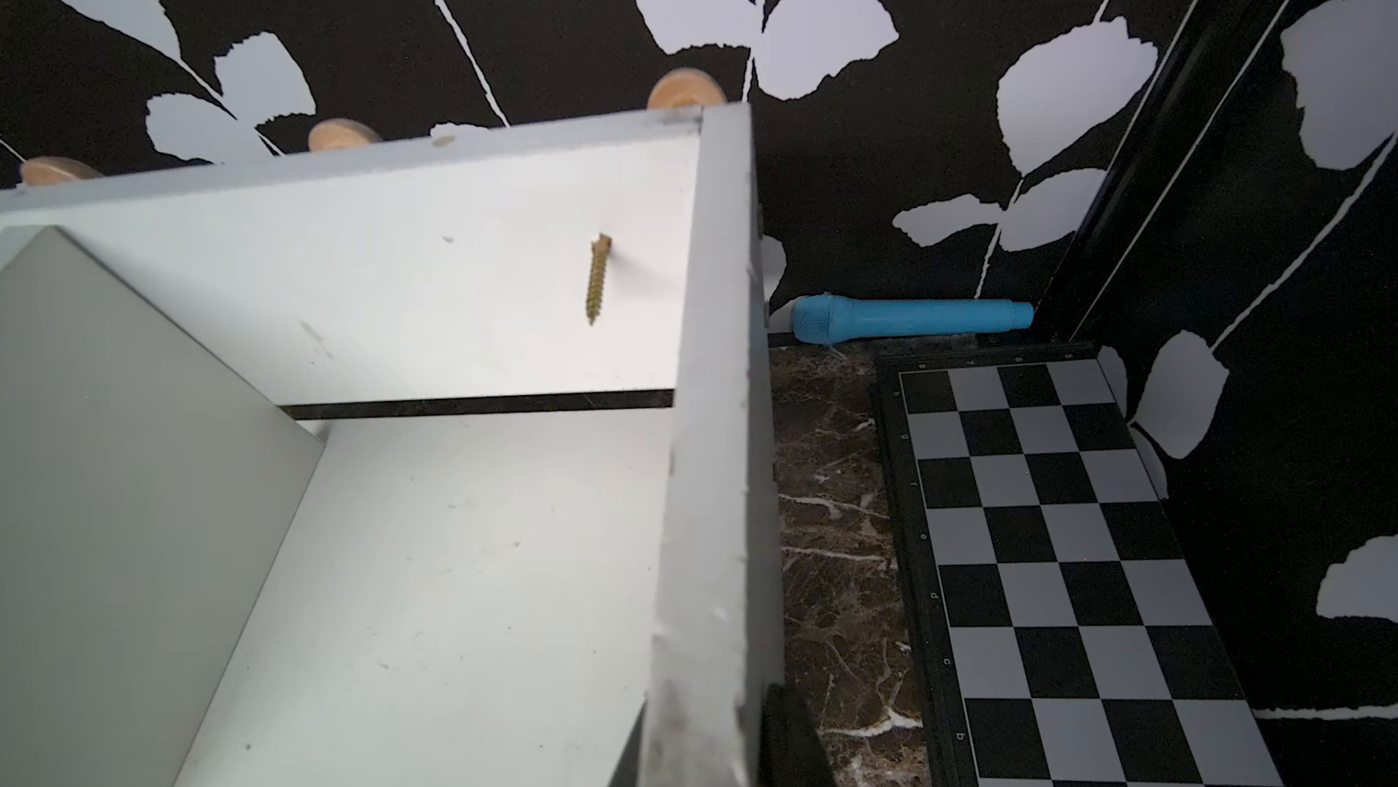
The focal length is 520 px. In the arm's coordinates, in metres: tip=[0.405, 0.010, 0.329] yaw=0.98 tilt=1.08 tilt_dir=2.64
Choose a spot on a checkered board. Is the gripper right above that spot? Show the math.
Checkered board: pixel (1059, 578)
Spot straight below the gripper: (740, 710)
Offset right in the image ≈ 0.184 m
Offset up in the image ≈ 0.103 m
Image right, in the arm's axes = (cos(yaw), sin(yaw)) = (cos(0.98), sin(0.98)) = (0.557, 0.830)
Image up, in the arm's axes = (-sin(yaw), cos(yaw)) = (-0.830, 0.557)
Move = offset right × image right + offset up × image up = 0.184 × (0.557, 0.830) + 0.103 × (-0.830, 0.557) = (0.017, 0.210) m
Target = tip + move = (0.405, 0.010) + (0.017, 0.210) = (0.422, 0.220) m
Length of the move = √(0.017² + 0.210²) = 0.211 m
Lined up (within 0.02 m)? 0.211 ≥ 0.02, so no
